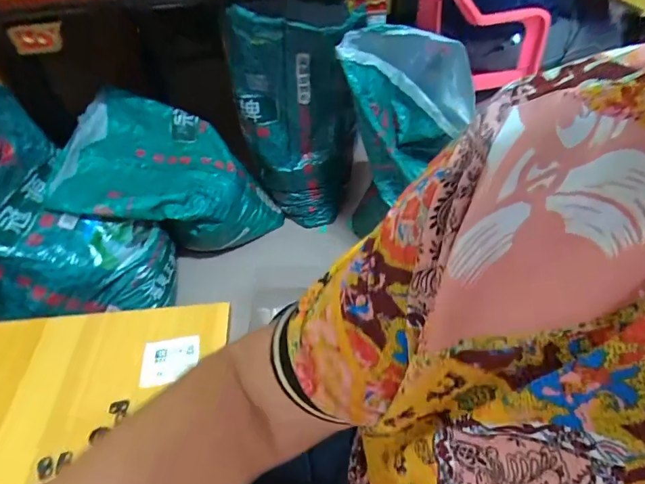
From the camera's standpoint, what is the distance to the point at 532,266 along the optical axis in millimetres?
159

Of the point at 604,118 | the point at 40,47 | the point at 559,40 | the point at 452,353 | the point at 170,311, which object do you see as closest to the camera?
the point at 604,118

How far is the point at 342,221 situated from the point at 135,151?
638 mm

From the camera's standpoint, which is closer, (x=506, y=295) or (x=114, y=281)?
(x=506, y=295)

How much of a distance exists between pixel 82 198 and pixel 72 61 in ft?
1.181

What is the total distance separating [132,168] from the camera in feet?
3.331

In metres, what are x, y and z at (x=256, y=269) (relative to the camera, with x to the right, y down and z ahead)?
(-0.172, 0.072, 1.027)

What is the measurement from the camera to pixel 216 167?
40.08 inches

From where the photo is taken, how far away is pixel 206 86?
985 mm

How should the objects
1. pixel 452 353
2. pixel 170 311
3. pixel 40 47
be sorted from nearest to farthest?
pixel 452 353 < pixel 170 311 < pixel 40 47

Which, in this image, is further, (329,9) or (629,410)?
(329,9)

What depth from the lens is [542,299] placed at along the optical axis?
6.22 inches

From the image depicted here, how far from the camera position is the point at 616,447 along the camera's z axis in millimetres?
155

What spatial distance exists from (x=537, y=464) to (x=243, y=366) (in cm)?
16.6

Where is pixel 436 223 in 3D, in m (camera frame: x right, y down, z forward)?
(0.053, -0.009, 0.185)

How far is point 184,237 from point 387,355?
3.123ft

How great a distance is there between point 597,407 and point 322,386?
124mm

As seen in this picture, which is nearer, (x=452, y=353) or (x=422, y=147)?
(x=452, y=353)

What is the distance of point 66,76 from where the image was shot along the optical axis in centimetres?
98.3

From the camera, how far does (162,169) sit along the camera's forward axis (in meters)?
1.023

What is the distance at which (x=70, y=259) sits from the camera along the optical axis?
859 mm

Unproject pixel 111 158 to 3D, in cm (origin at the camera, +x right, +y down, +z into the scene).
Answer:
(-55.2, -21.8, 101.7)

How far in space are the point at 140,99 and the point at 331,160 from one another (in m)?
0.551
